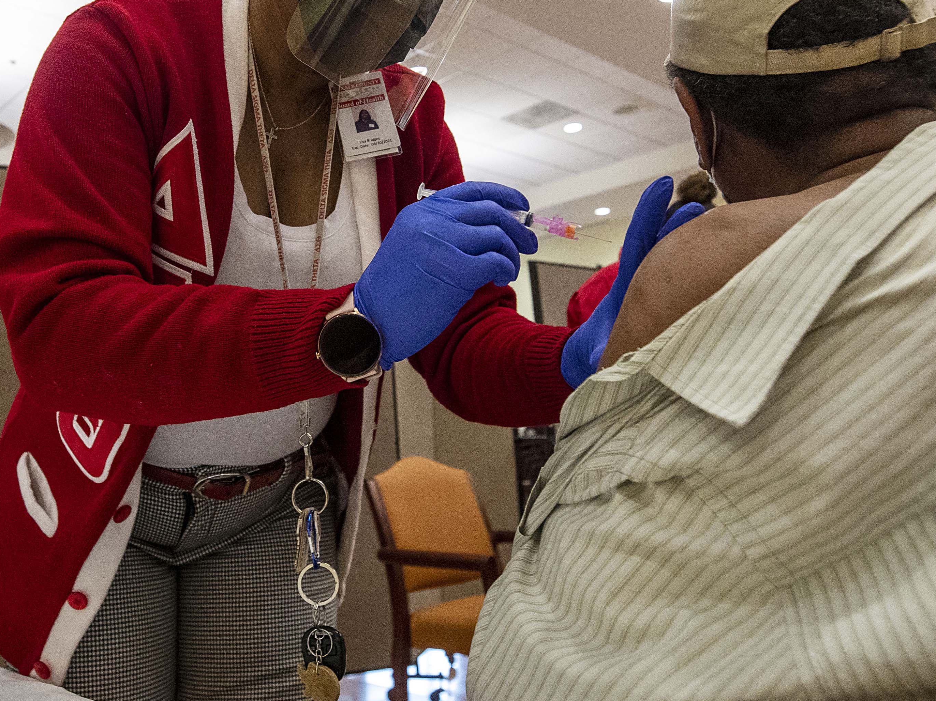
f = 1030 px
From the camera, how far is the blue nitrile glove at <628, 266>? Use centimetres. 84.6 cm.
